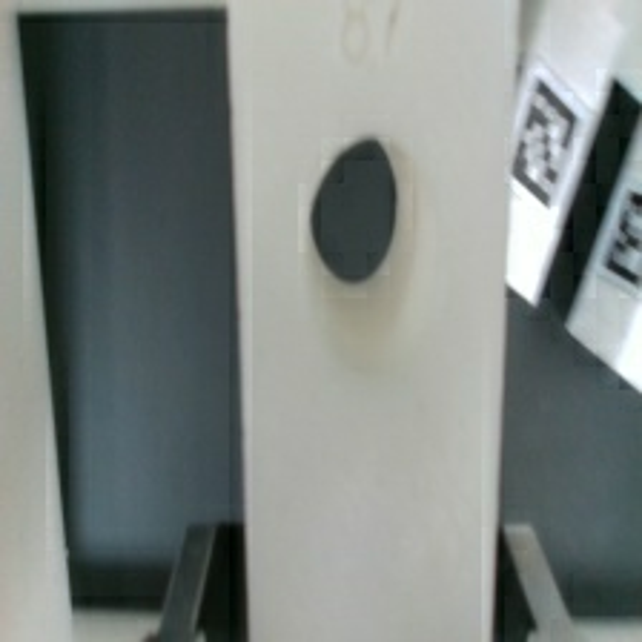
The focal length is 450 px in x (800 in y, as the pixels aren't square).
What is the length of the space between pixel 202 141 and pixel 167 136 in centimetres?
1.3

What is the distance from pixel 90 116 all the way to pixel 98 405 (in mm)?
68

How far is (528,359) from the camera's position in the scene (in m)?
0.203

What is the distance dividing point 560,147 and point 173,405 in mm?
161

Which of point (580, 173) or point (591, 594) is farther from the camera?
point (591, 594)

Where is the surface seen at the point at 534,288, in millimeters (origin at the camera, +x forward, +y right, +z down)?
(166, 76, -6)

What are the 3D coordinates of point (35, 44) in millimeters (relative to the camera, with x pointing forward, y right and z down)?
(174, -111, -59)

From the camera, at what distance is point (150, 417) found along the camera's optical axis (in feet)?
0.642

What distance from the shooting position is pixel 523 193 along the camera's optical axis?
159mm

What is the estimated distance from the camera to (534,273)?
0.165m

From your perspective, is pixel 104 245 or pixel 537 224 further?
pixel 104 245

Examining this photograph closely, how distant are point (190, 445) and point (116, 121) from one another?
3.18 inches

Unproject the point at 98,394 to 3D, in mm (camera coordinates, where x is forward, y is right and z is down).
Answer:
(193, -96, 19)

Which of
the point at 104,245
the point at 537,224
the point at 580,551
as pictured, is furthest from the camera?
the point at 580,551

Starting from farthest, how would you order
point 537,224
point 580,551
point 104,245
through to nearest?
1. point 580,551
2. point 104,245
3. point 537,224

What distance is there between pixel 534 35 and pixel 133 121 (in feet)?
0.483

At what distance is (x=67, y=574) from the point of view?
20.6 centimetres

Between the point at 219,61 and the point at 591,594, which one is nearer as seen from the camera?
the point at 219,61

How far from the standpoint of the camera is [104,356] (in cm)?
19.1

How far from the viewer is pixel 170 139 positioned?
0.588ft

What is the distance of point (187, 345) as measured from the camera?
0.630 ft

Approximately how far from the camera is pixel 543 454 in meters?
0.211

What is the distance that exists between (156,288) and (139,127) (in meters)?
0.036
